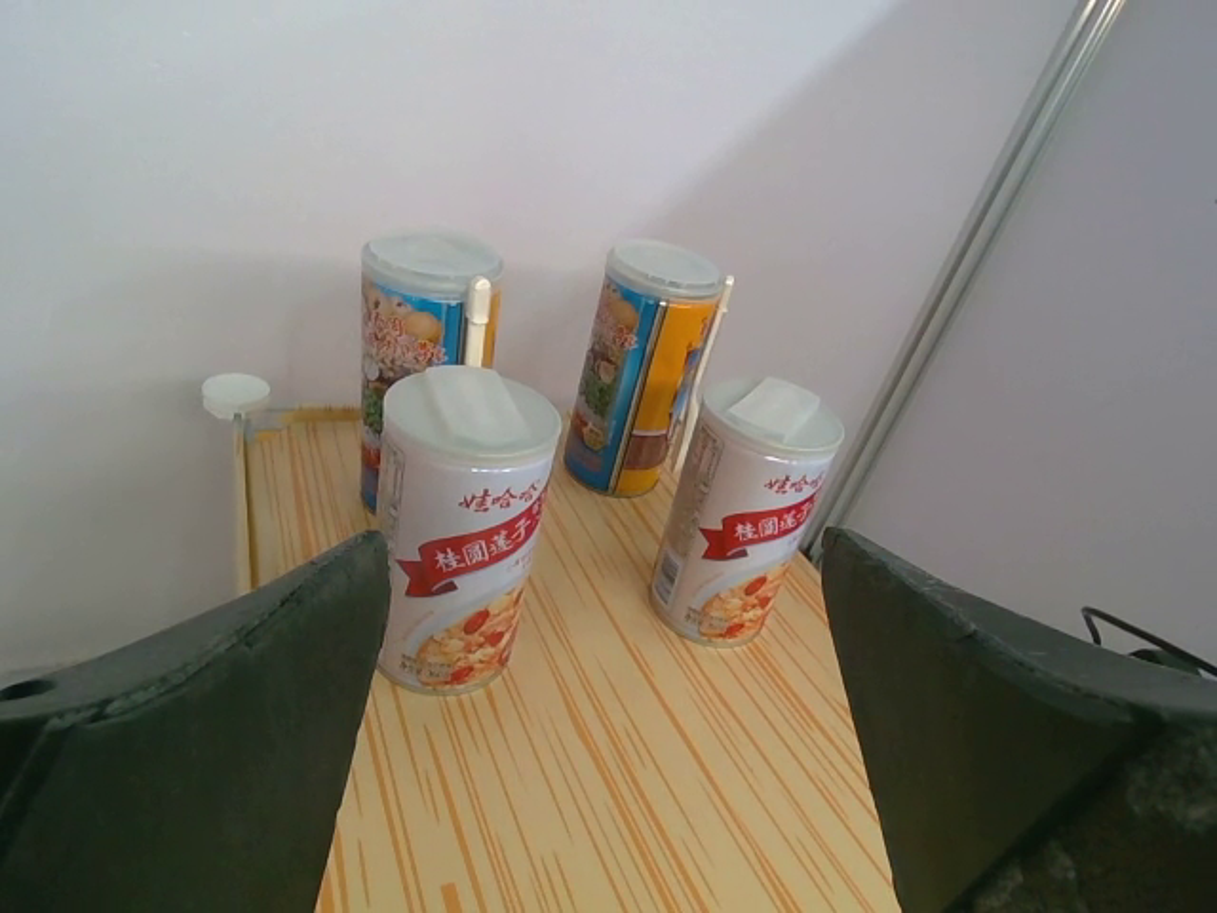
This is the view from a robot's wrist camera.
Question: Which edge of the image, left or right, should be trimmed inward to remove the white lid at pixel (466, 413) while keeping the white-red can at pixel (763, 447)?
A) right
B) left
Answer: B) left

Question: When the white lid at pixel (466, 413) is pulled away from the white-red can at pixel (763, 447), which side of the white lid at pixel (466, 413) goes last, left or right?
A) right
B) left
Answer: A) right

